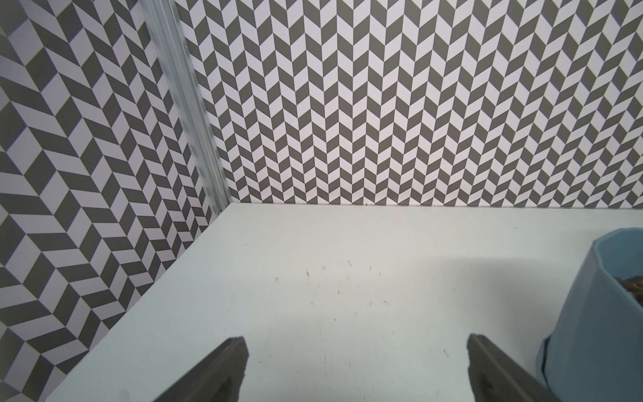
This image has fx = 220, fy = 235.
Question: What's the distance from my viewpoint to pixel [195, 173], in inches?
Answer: 18.4 in

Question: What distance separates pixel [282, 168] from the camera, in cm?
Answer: 47.8 cm

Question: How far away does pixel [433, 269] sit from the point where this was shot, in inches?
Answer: 12.8 in

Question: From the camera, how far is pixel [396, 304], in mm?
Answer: 278 mm

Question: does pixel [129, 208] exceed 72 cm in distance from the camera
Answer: nope

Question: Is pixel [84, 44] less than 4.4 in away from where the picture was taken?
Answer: nope

